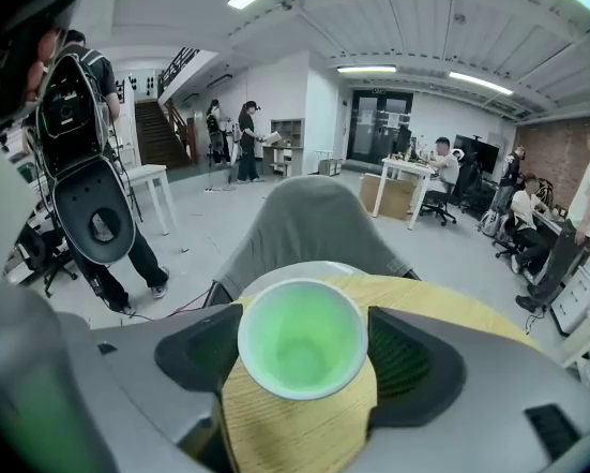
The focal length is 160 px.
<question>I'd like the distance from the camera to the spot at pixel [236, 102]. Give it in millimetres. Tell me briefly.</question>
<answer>The distance from the camera to the spot at pixel [236, 102] is 3704 mm.</answer>
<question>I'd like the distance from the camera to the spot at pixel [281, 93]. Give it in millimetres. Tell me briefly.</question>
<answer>The distance from the camera to the spot at pixel [281, 93] is 2958 mm.</answer>
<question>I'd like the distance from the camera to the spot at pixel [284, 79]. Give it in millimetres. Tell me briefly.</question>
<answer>The distance from the camera to the spot at pixel [284, 79] is 2753 mm.</answer>
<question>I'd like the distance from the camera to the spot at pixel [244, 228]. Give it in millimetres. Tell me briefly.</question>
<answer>The distance from the camera to the spot at pixel [244, 228] is 1748 mm.</answer>
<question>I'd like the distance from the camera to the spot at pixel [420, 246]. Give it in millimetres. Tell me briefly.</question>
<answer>The distance from the camera to the spot at pixel [420, 246] is 1521 mm.</answer>
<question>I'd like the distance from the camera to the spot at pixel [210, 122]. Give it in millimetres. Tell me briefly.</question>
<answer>The distance from the camera to the spot at pixel [210, 122] is 3052 mm.</answer>
